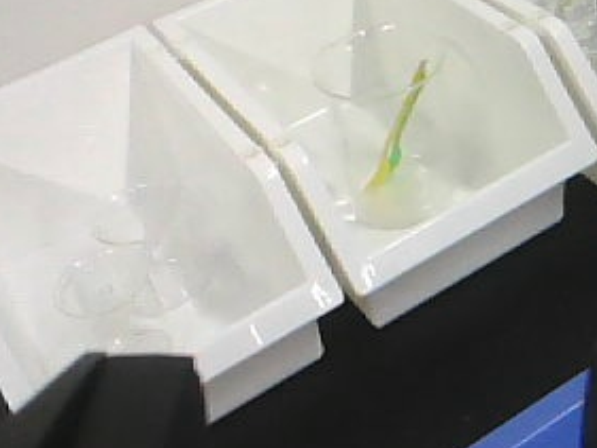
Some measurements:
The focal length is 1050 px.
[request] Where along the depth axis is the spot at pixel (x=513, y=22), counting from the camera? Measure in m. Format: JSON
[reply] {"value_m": 0.556}
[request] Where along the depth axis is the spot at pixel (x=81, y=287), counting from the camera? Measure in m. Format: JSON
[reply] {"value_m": 0.617}
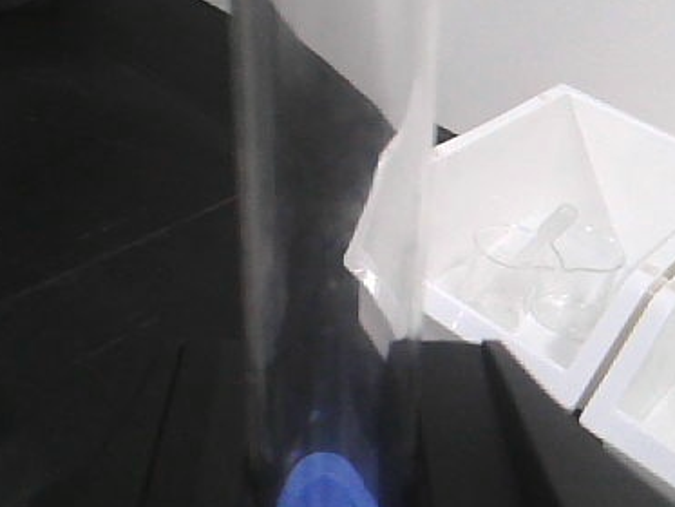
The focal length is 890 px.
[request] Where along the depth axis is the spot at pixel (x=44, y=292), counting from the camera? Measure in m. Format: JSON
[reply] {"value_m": 0.585}
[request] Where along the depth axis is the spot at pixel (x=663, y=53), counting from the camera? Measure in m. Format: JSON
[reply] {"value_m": 0.663}
